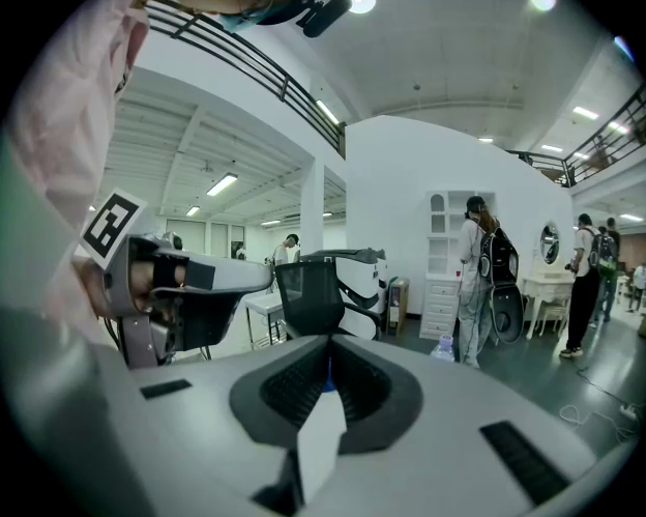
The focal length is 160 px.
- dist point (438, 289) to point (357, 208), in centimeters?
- They're about 174.2 cm apart.
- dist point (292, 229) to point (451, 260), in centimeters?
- They're about 503.4 cm apart.
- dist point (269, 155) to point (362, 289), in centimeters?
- They're about 238.3 cm apart.
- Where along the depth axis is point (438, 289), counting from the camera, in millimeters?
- 1458 mm or so.
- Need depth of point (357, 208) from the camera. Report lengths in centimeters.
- Somewhere near 252.4 cm.
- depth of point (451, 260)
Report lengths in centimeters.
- The depth is 166.4 cm.
